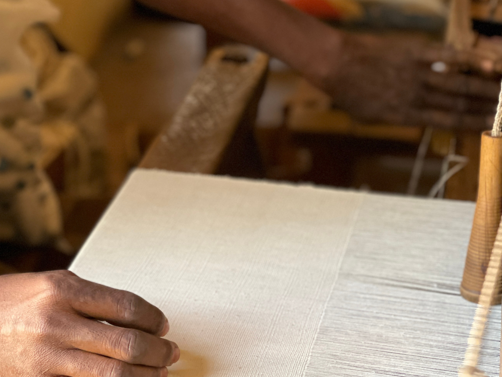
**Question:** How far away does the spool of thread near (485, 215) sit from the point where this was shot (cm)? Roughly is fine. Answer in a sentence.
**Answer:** The spool of thread near (485, 215) lies at roughly 79cm from the camera.

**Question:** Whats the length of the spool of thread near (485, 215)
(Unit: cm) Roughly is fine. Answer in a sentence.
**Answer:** Based on the photo, the length of the spool of thread near (485, 215) is estimated at 13cm.

